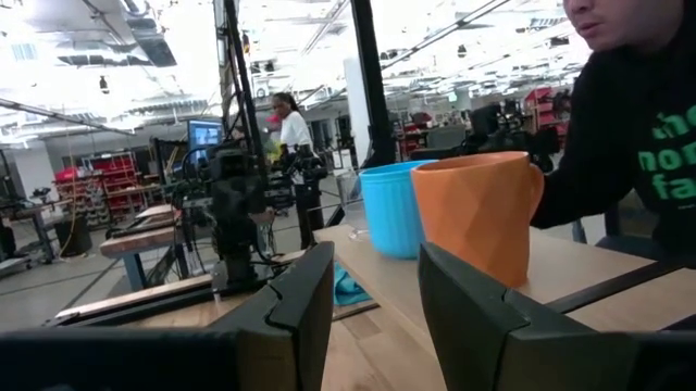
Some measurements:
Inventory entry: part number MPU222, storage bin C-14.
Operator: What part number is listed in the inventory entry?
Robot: MPU222
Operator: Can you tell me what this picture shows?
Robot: A gripper's two dark fingers point toward containers on a wooden table in a large, bright workshop, with people and robotic equipment around.
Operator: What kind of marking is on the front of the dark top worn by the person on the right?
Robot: It has green lettering printed on it.
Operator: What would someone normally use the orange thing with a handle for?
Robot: Drinking hot beverages
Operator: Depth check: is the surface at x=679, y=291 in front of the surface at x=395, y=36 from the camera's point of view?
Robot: yes
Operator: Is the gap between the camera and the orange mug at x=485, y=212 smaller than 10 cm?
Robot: no
